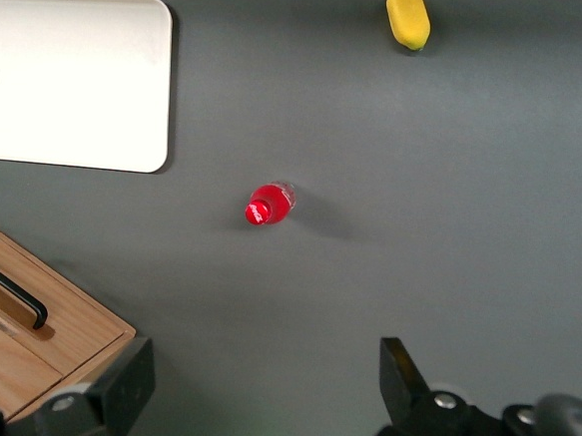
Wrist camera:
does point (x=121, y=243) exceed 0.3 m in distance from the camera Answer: Yes.
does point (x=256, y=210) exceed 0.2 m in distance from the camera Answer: Yes.
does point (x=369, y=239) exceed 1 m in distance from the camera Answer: No.
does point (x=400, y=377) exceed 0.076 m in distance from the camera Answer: Yes.
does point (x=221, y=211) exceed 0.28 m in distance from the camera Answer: Yes.
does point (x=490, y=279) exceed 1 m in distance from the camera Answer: No.
